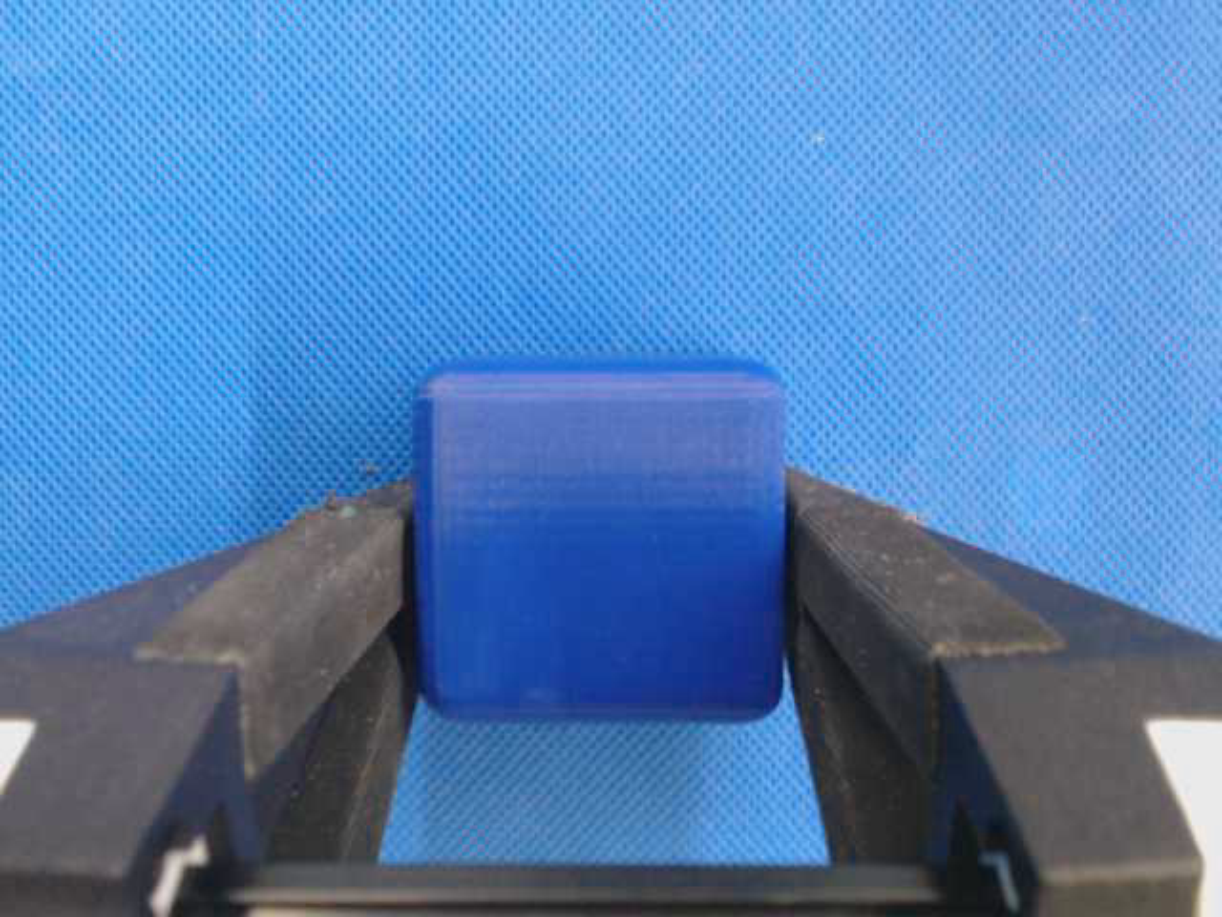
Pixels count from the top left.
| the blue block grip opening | 0.042 m. |
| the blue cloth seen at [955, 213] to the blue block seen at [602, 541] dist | 0.074 m. |
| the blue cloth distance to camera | 0.170 m. |
